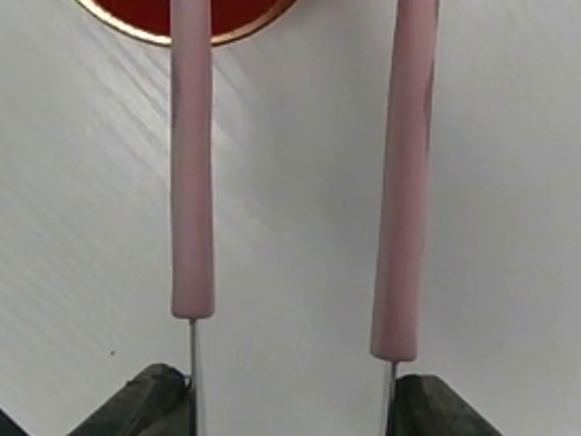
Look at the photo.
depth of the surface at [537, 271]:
8.8 inches
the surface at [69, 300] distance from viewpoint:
9.3 inches
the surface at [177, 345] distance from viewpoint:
9.4 inches
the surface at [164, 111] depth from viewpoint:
8.5 inches
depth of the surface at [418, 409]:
4.4 inches
